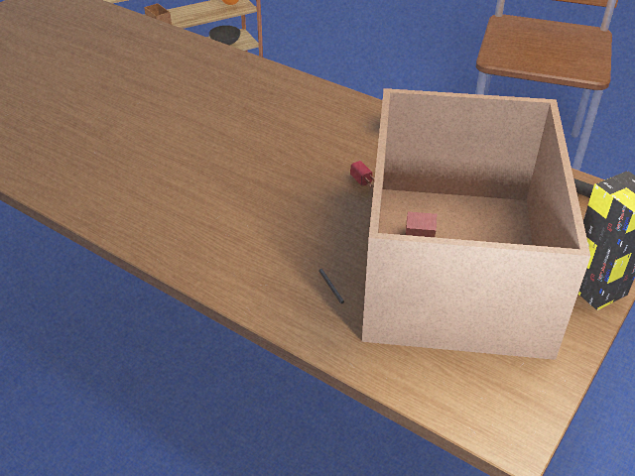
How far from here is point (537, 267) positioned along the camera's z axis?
1049 millimetres

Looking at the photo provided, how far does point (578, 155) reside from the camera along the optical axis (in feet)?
8.74

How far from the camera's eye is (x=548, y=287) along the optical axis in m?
1.07

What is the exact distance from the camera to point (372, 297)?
1126 millimetres

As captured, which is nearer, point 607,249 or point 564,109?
point 607,249

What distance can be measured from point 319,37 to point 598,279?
8.864 feet

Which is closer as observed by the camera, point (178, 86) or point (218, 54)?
point (178, 86)

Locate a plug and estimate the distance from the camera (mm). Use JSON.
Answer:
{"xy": [361, 174], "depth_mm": 1473}

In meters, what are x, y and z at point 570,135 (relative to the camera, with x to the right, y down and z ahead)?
(1.018, -0.414, 3.057)

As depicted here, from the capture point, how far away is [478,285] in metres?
1.08

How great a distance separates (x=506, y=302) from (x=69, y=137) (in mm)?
999

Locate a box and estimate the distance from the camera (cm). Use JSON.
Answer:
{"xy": [610, 241], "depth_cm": 116.6}

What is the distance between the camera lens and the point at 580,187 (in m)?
1.46

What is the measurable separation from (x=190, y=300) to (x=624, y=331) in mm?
1528

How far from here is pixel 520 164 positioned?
4.604 feet

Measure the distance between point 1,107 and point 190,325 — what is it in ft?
2.87

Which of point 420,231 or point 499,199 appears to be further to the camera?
point 499,199

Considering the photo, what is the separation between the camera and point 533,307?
3.616ft

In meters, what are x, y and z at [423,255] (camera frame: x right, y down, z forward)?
(0.148, 0.024, 1.059)
